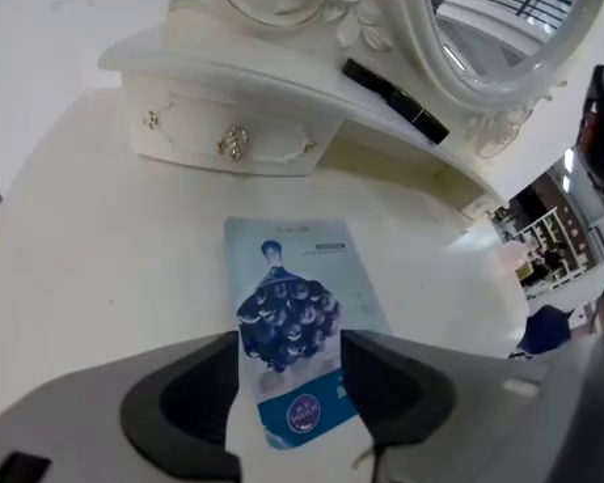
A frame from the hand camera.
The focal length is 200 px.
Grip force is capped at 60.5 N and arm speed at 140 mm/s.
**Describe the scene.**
A gripper is held over a white tabletop with a flat blue packet lying on it. Behind the packet is a white raised shelf with a small drawer, a black item on top and an ornate mirror. Part of a room with racks is visible at the right.

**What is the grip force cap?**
60.5 N

**Checking: how far is the spot at (452, 274) from my camera right now, in centimeters? Digits only.**
26.5

**Tell me how far into the scene the spot at (208, 234) sits, measured from the camera. I need it in centimeters. Digits only.**
13.8

**Depth of the mask sachet at (299, 295) from the viewer, in centimeters? Digits only.**
14.4

**What's the z-distance of the spot at (300, 286) from the camera, in centimeters? Digits only.**
14.8

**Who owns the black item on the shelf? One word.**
Unknown

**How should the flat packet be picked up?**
Pinch it gently by its edges so it doesn't crease or tear.

